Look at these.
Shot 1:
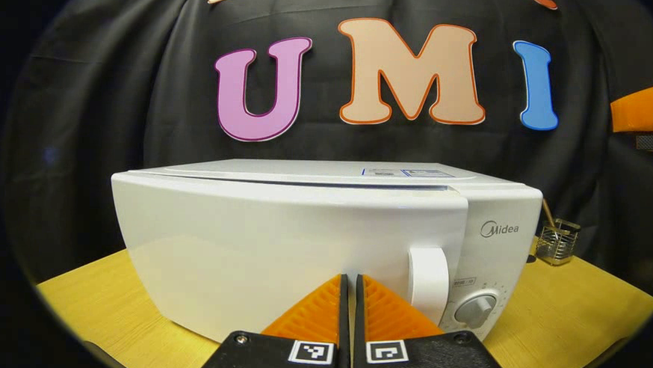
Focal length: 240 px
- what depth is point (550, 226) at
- 35.5 centimeters
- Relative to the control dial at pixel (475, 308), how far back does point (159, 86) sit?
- 50.4 centimeters
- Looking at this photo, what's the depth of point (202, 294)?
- 17.0 centimeters
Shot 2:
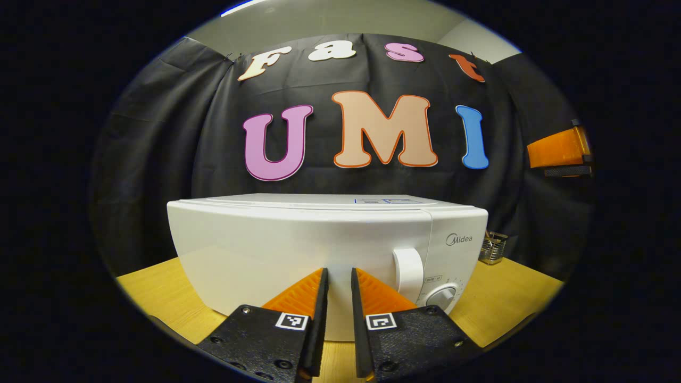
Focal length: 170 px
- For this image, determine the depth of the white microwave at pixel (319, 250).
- 13.4 centimeters
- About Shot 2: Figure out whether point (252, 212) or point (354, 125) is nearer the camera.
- point (252, 212)
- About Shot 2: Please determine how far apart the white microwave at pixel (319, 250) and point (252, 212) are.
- 6.9 centimeters
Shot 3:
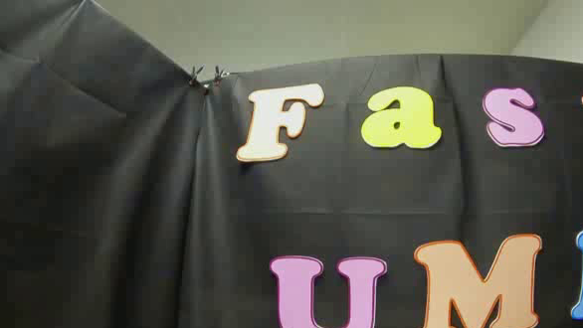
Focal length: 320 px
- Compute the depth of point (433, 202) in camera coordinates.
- 71.5 centimeters
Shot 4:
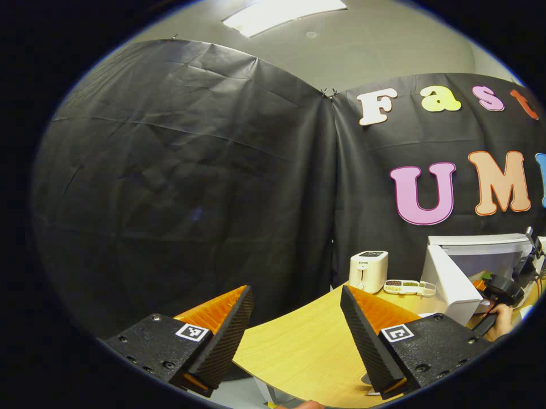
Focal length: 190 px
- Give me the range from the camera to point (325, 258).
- 83.5 centimeters
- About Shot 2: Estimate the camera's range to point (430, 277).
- 12.8 centimeters
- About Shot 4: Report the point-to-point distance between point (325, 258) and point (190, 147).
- 79.2 centimeters
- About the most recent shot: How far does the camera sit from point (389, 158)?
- 71.8 centimeters
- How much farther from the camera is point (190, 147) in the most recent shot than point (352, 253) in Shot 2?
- 35.3 centimeters
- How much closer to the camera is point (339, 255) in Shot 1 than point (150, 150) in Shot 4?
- 27.5 centimeters
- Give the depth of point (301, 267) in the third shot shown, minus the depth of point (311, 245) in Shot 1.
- 62.1 centimeters
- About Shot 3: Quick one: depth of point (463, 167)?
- 76.6 centimeters
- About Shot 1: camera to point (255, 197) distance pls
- 14.2 centimeters
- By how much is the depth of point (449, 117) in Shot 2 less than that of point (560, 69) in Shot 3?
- 23.8 centimeters
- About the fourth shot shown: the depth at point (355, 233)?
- 83.0 centimeters
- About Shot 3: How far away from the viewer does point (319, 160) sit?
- 88.2 centimeters
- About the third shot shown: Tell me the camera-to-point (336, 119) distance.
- 92.6 centimeters
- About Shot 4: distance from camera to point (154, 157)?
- 42.3 centimeters
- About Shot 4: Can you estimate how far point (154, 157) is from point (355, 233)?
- 91.0 centimeters
